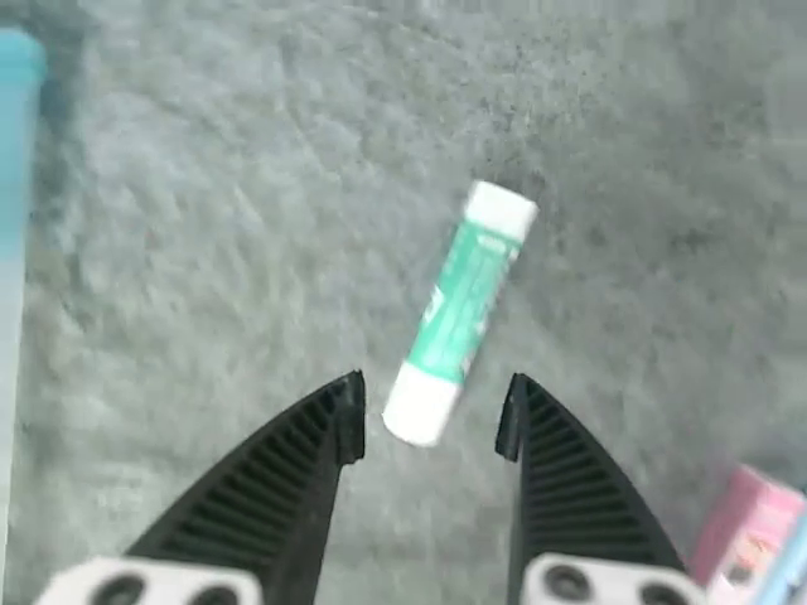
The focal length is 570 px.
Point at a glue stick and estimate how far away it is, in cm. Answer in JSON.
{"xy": [460, 309], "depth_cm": 19.1}
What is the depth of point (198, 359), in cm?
19.3
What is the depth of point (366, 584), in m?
0.207
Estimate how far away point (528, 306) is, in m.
0.193
